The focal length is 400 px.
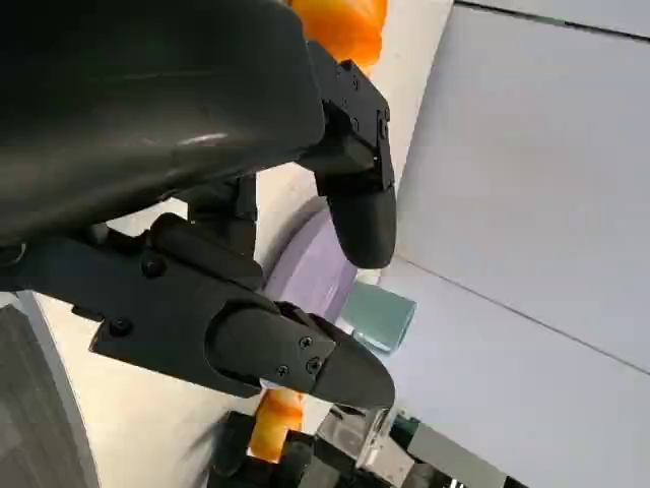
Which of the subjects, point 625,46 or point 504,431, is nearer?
point 625,46

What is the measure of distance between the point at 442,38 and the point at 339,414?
2.15 metres

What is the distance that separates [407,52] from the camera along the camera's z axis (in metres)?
0.44

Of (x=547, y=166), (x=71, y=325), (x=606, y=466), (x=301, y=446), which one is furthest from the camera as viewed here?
(x=606, y=466)

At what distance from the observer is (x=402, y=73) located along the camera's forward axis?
0.45m

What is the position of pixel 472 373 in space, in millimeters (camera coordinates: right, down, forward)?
(255, 230, 715)

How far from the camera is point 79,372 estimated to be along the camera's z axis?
19.8 centimetres

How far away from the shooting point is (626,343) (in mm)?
549

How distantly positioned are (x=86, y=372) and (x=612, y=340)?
63.5 centimetres

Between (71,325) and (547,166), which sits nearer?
(71,325)

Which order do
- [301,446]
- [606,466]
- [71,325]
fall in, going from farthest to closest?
1. [606,466]
2. [301,446]
3. [71,325]

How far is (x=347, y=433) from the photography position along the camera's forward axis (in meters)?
2.22

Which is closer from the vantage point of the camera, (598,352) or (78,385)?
(78,385)

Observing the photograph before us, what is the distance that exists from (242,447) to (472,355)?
18.32 inches

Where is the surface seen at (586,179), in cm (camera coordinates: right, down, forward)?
(32.3, -8.4, 50.0)

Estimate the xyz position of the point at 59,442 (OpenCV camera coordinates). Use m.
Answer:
(-0.815, 0.595, 1.189)

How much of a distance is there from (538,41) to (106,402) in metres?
0.56

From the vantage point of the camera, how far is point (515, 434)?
71.4cm

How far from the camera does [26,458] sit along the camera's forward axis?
1.10 meters

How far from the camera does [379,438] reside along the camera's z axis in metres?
1.99

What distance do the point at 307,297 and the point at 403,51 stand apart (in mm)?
284

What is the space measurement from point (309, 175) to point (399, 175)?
0.29 metres

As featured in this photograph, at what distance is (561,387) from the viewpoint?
2.062 ft
